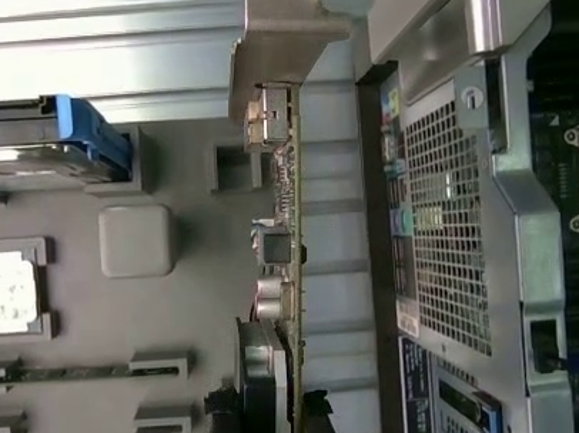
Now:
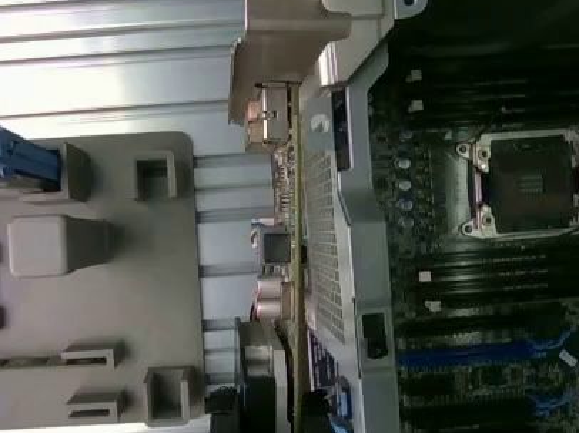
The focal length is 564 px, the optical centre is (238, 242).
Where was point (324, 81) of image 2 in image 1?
[480, 47]
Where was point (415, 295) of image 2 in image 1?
hidden
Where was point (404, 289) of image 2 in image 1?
hidden
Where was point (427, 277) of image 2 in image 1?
hidden
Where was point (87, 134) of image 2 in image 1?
[153, 119]
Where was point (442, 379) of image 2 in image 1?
hidden
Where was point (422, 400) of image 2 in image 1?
hidden
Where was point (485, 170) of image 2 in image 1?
out of view
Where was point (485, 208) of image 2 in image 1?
out of view
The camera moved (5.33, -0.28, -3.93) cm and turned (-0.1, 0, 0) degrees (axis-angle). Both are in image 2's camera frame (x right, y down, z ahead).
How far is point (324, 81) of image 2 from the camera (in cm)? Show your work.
Same point in image 1: (480, 47)
Lens distortion: small
With the camera's turn undone = (480, 47) rotated by (0.1, 0, 0) degrees = (480, 46)
Parallax in x = 480 - 324 = 156 px
Pixels from centre = 480 - 238 = 242 px
Depth = (focal length · move right - pixels from centre · move ahead) / parallax = (564 · 5.33 - 242 · (-3.93)) / 156 = (3006.12 - (-951.06)) / 156 = 3957.18 / 156 = 25.4 cm
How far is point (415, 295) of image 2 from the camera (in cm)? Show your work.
Same point in image 1: hidden, so can't triangulate
Depth by eye ≈ 39.2 cm
